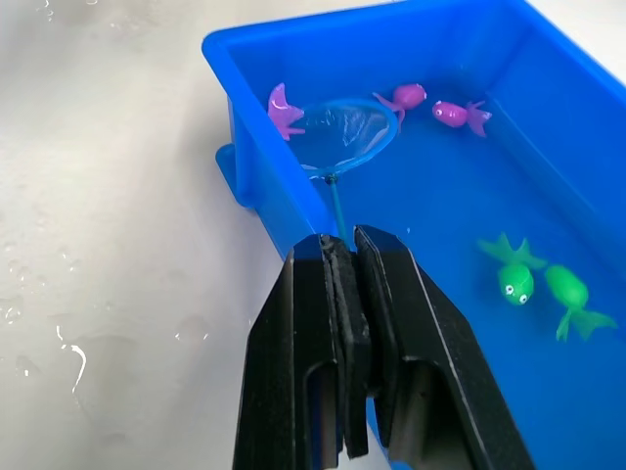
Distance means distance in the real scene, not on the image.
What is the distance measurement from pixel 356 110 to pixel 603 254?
173mm

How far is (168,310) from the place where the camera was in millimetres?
205

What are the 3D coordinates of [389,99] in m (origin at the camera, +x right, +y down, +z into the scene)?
(0.050, -0.087, 0.254)

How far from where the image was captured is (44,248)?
21.4 cm

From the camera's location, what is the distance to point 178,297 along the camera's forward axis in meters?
0.21

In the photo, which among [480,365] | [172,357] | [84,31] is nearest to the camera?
[480,365]

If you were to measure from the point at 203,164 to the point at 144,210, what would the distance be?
4.8cm

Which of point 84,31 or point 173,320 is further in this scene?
point 84,31

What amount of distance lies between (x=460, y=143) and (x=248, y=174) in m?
0.15

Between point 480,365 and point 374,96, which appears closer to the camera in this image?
point 480,365

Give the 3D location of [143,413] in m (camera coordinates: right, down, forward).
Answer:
(-0.080, 0.085, 0.179)

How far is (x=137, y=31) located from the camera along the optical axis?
32.0 cm

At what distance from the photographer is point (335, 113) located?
0.22 metres

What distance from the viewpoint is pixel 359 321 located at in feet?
0.21

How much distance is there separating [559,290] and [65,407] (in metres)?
0.26

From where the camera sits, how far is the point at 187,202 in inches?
9.44

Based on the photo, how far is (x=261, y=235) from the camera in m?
0.23

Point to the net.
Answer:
[347, 133]
